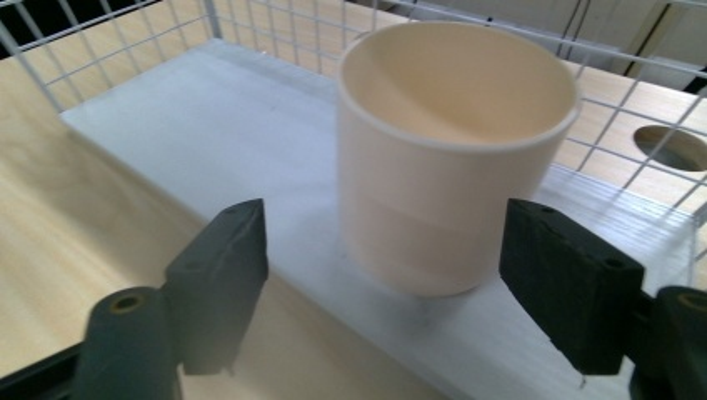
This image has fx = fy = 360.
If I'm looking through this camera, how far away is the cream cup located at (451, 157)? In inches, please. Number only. 4.3
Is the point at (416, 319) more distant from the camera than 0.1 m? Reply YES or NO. YES
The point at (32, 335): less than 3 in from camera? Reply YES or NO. NO
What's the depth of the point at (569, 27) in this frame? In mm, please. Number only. 1561
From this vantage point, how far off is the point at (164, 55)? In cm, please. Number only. 34.1
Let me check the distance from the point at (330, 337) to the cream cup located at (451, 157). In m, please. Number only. 0.105
